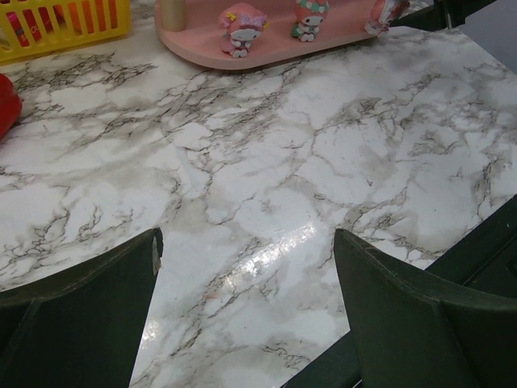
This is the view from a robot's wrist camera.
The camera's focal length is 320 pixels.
The TCP must translate sideways to align with the small pink toy near (x=243, y=20), by 0.012 metres left.
The gripper's remaining advance to be level with the yellow basket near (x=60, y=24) is 0.301 metres.
The small pink-and-white plastic figurine near (x=380, y=15) lies at roughly 0.429 metres from the camera.
Along the gripper's pointing direction, the small pink toy near (x=243, y=20) lies ahead of the fingertips by 0.289 metres.
Horizontally, the yellow basket is offset from the gripper to the left.
The lateral move that lines the hand up with the small pink-and-white plastic figurine near (x=380, y=15) is 0.170 metres right.
